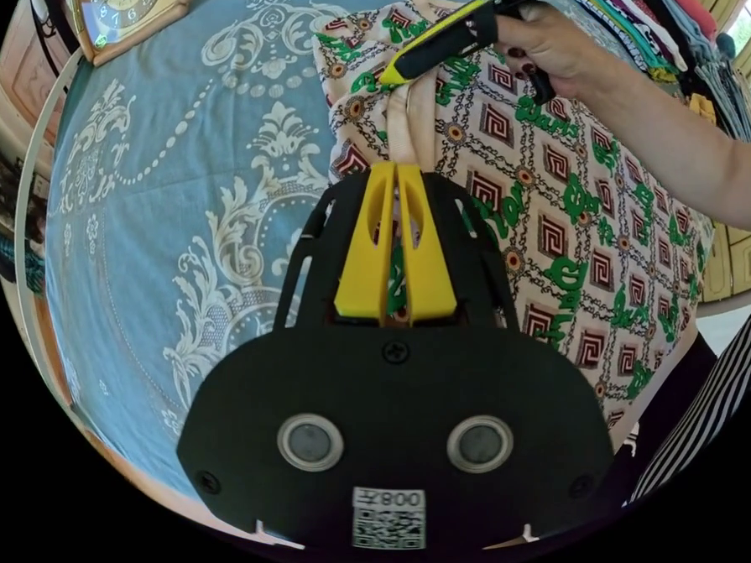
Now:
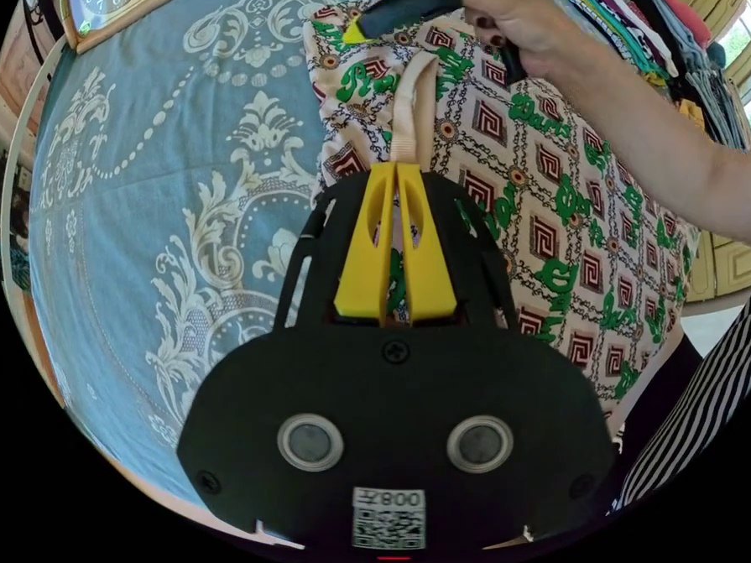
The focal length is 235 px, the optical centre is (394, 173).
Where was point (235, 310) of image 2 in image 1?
[254, 306]
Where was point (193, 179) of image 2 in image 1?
[215, 184]
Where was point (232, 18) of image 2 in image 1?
[247, 32]
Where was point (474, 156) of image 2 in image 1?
[481, 157]
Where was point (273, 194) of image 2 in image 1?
[291, 196]
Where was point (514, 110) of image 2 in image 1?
[521, 112]
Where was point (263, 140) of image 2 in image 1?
[281, 147]
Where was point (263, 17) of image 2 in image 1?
[277, 30]
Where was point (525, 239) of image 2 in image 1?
[533, 237]
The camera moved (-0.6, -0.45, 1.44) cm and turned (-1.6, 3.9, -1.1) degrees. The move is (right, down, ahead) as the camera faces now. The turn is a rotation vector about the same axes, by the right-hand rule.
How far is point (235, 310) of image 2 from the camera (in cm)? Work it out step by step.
Match in image 1: (254, 306)
Lens distortion: too large to triangulate
Estimated depth: about 16.9 cm
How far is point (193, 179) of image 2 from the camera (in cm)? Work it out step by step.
Match in image 1: (215, 184)
Lens distortion: too large to triangulate
Estimated depth: about 20.8 cm
